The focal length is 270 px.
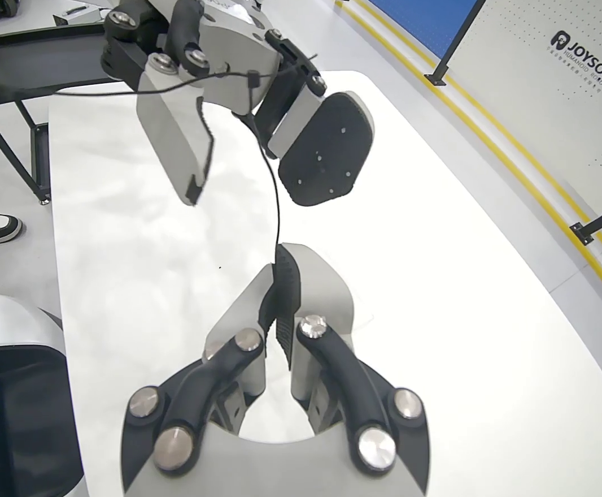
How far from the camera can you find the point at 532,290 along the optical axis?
401 mm

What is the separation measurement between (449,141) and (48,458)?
1747 millimetres

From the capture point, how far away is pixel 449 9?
1.27 m

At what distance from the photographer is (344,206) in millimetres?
387

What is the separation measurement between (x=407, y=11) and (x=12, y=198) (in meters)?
1.96

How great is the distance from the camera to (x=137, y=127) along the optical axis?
34.6 centimetres

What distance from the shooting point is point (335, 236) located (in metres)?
0.36

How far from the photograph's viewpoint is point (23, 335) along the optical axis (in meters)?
0.41

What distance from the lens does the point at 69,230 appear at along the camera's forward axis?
0.865 feet

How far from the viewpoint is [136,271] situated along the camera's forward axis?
0.886 ft

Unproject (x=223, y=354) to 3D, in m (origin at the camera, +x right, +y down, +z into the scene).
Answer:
(-0.022, 0.030, 0.076)

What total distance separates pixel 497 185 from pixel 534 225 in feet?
0.81

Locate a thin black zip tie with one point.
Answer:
(271, 172)

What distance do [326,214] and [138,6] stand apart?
0.29 meters

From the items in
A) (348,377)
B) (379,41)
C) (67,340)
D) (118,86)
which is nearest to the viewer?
(348,377)

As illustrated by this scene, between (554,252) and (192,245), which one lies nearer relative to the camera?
(192,245)

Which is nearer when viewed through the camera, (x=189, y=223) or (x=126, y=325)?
(x=126, y=325)

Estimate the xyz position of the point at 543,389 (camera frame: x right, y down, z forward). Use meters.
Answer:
(0.293, 0.171, 0.332)
